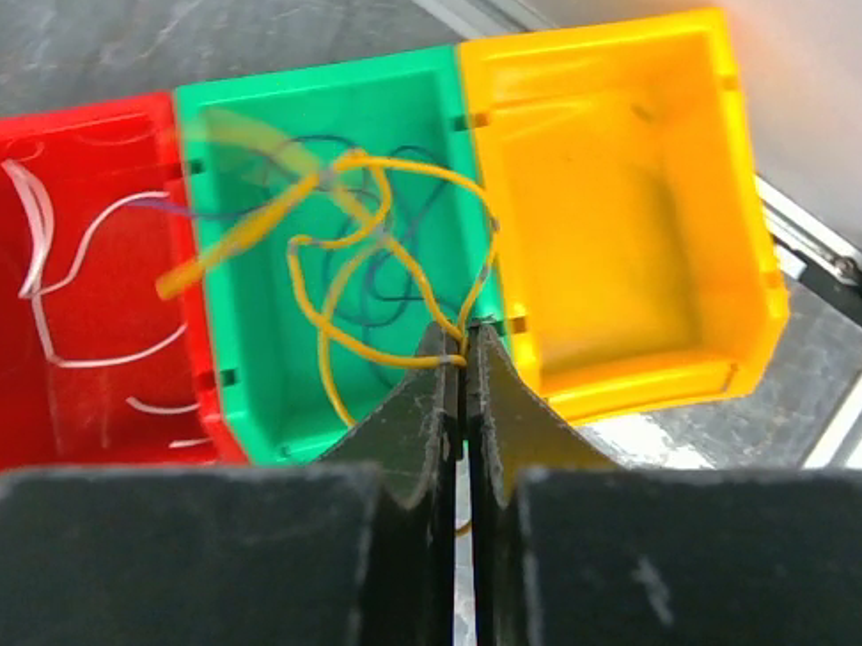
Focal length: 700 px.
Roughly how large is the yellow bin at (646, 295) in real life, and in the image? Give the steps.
Physical size: about 17.9 cm
Edge pixels: (593, 27), (664, 406)
Size in the image = sqrt((664 - 593)^2 + (406 - 27)^2) = 386 px
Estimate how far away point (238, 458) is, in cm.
30.3
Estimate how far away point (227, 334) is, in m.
0.284
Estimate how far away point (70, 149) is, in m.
0.312
